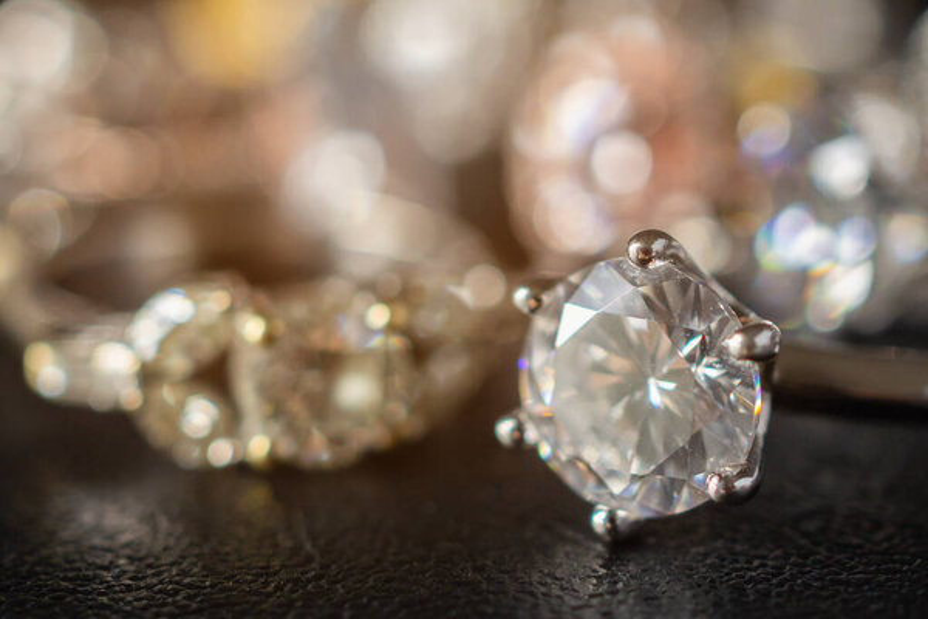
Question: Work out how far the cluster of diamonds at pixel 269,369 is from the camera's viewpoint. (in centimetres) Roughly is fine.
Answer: I'd estimate 4 cm.

